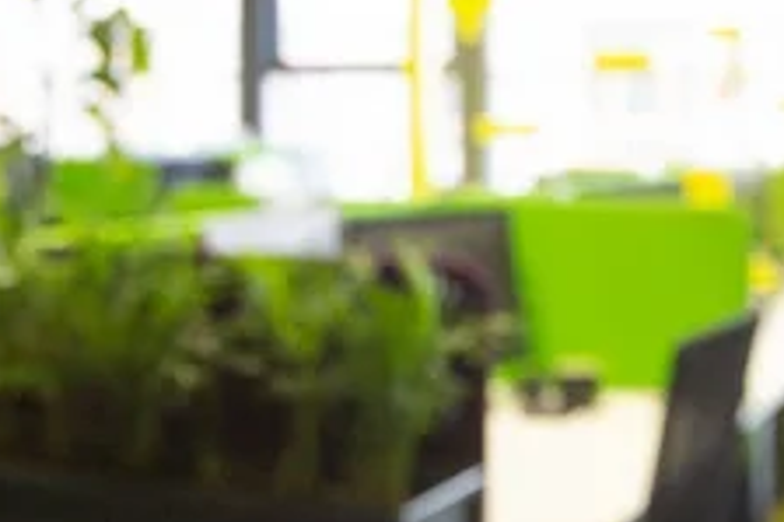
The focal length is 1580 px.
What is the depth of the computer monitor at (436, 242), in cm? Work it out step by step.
Opposite edges: (343, 247), (512, 248)
Actual size ≈ 37.9 cm
Size in pixels = sqrt((512 - 343)^2 + (248 - 247)^2) = 169 px
Depth = focal length * actual size / size in pixels = 1580 * 37.9 / 169 = 354.3 cm
